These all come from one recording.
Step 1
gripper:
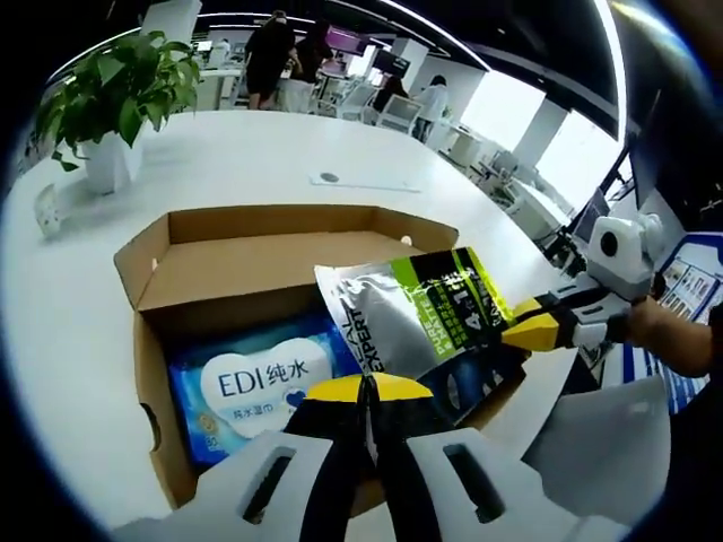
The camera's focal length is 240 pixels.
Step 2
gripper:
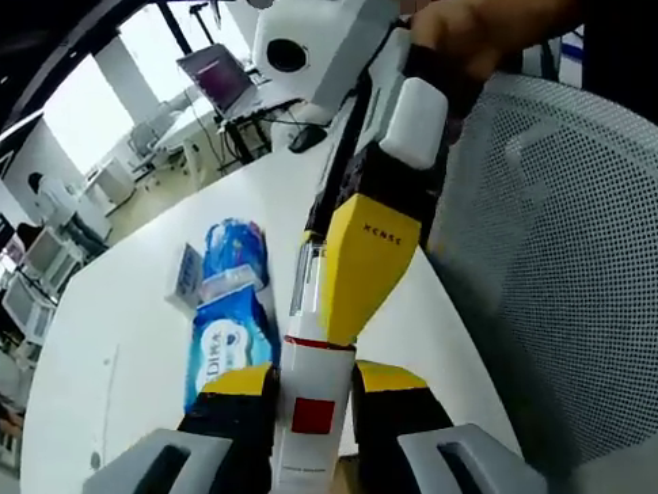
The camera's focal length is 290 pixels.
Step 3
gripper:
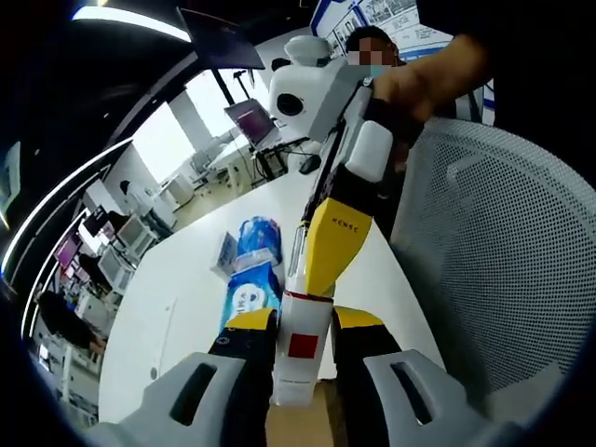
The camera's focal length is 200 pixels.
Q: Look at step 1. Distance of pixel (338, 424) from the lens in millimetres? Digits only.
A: 64
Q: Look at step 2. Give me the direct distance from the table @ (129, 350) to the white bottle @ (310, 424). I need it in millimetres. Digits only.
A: 496
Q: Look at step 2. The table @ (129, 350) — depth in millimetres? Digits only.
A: 413
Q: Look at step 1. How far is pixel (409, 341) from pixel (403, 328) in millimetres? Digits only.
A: 9
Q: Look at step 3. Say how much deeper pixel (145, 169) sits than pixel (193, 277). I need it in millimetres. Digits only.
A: 3569
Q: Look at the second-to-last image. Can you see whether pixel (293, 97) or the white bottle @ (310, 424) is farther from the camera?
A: pixel (293, 97)
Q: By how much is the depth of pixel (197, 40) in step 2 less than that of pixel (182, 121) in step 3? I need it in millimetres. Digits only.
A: 558
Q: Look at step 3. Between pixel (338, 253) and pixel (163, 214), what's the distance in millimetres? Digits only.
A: 4417
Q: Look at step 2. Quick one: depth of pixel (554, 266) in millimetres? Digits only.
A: 165
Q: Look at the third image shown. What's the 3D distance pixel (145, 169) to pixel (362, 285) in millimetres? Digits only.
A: 6140
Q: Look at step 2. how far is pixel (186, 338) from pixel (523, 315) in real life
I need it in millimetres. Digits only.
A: 436
